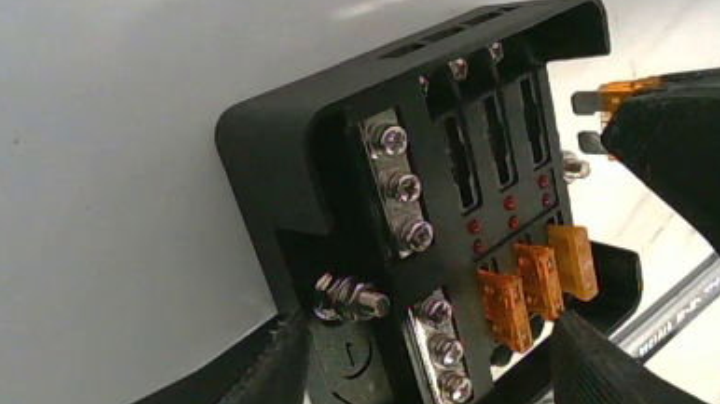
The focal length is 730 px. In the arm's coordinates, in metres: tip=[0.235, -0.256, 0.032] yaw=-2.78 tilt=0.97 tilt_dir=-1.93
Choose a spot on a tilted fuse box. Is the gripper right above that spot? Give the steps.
Tilted fuse box: at (429, 250)
Going straight down, the gripper lands at: (398, 321)
Error right in the picture ≈ 0.007 m
Error up in the picture ≈ 0.015 m
Picture right, in the arm's axes = (cos(yaw), sin(yaw)) = (cos(-2.78), sin(-2.78)) = (-0.935, -0.354)
Picture up, in the arm's axes = (-sin(yaw), cos(yaw)) = (0.354, -0.935)
Move = error right × picture right + error up × picture up = 0.007 × (-0.935, -0.354) + 0.015 × (0.354, -0.935) = (-0.001, -0.017) m
Goal = tip + move = (0.235, -0.256) + (-0.001, -0.017) = (0.234, -0.273) m
Distance to move = √((-0.001)² + (-0.017)²) = 0.017 m
Lined up (within 0.02 m)? 0.017 < 0.02, so yes
